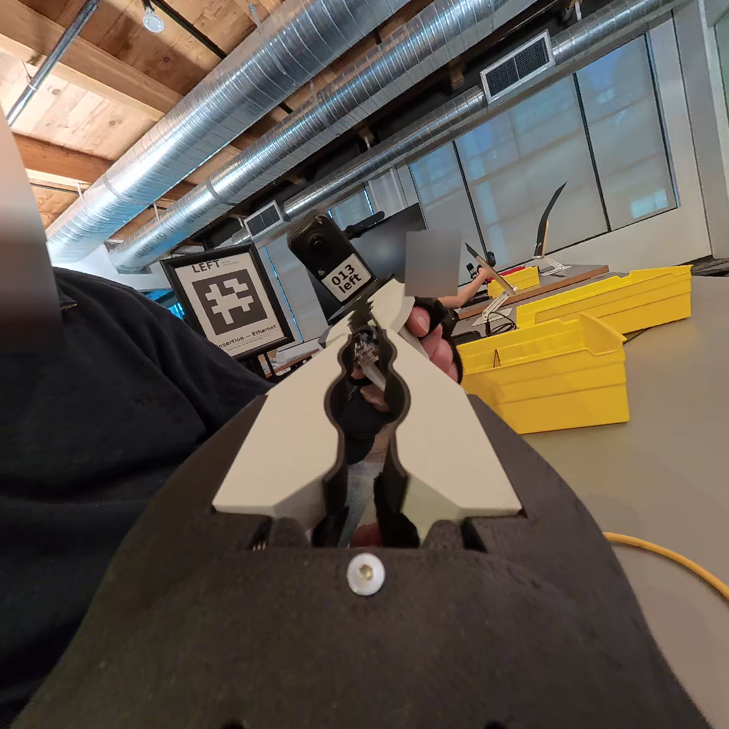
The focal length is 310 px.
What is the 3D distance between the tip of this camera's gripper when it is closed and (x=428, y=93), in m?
5.214

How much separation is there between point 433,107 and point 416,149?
0.554 meters

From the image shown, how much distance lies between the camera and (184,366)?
41.5 centimetres

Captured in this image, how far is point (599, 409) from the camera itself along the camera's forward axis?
1.181 ft

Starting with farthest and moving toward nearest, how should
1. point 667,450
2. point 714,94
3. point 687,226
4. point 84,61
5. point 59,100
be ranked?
point 687,226, point 714,94, point 59,100, point 84,61, point 667,450

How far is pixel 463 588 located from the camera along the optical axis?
48 mm

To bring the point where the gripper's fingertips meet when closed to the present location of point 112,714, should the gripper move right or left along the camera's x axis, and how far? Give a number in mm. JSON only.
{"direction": "left", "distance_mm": 31}

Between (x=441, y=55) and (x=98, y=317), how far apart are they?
3600mm

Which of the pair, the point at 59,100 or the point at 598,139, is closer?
the point at 59,100

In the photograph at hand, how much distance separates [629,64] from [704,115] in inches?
42.13

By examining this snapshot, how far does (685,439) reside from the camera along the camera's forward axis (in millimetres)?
304

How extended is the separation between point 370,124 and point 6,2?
10.507 ft

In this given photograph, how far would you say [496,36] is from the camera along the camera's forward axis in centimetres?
317.7

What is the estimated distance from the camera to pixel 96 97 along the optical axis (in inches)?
103.27

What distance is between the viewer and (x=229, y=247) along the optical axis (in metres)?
0.857

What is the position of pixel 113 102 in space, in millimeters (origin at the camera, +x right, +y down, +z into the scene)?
(-2236, -2331, 2723)

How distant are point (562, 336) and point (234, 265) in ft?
2.678

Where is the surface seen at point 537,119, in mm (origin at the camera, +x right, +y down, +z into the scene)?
(2321, -3282, 4095)

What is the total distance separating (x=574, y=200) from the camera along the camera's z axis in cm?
421.2

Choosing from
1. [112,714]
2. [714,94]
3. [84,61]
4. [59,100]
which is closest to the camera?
[112,714]

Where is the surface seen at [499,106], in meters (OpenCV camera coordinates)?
(1.807, -3.439, 4.083)

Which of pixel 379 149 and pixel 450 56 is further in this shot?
pixel 379 149

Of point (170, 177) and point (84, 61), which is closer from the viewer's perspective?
point (84, 61)

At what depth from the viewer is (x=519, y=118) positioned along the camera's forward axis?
415.8 centimetres

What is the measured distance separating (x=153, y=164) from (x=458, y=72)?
3.534 m

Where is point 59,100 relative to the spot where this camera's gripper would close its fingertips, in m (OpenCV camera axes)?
(-2.529, -2.177, 2.386)

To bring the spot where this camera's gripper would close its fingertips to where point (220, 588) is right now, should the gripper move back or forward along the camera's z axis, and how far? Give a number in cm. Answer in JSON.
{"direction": "back", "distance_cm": 10.5}
